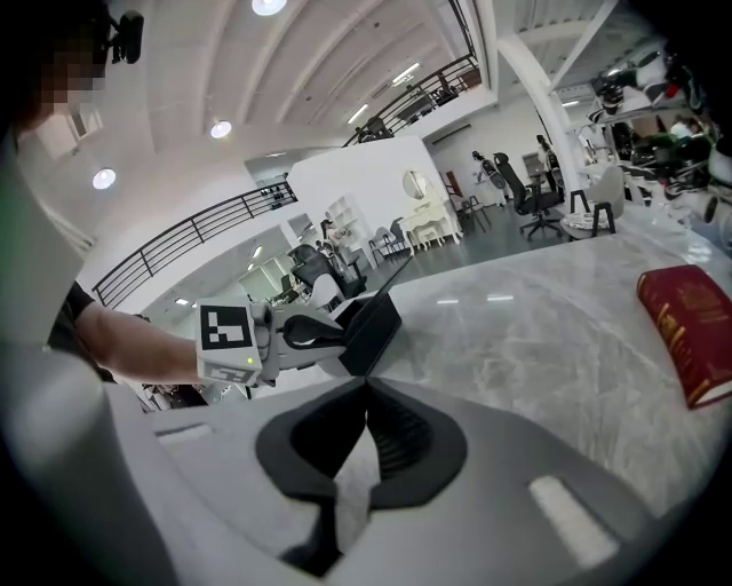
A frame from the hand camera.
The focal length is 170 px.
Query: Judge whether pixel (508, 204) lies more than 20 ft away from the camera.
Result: Nope.
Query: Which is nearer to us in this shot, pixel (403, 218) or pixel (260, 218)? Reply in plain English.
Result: It looks like pixel (403, 218) is nearer.
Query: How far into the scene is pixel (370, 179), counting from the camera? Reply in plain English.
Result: Looks like 11 ft.
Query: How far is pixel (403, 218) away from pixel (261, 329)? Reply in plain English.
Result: Roughly 13 ft in a straight line.
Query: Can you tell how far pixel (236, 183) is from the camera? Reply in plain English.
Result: About 13 ft from the camera.
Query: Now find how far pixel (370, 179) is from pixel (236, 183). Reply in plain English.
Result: Approximately 13 ft.
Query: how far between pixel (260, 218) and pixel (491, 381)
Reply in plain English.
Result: About 19 ft.
